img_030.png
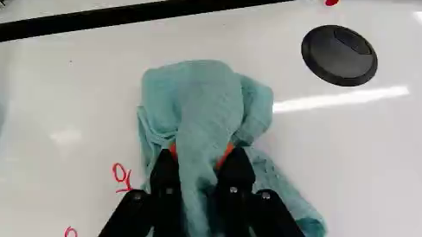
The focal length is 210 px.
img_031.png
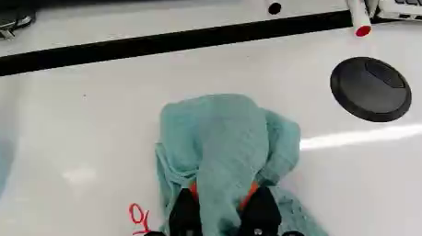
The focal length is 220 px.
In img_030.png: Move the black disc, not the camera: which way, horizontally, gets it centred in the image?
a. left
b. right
a. left
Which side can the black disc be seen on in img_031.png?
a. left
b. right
b. right
